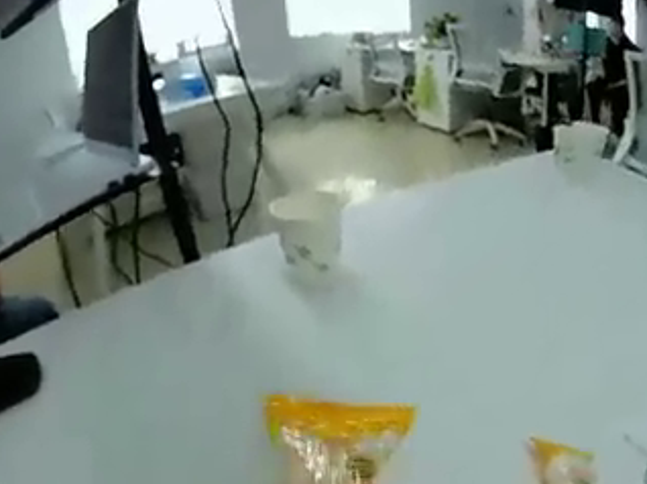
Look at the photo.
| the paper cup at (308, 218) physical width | 0.059 m |
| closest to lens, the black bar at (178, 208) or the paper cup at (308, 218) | the paper cup |
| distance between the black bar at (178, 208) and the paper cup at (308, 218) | 0.433 m |
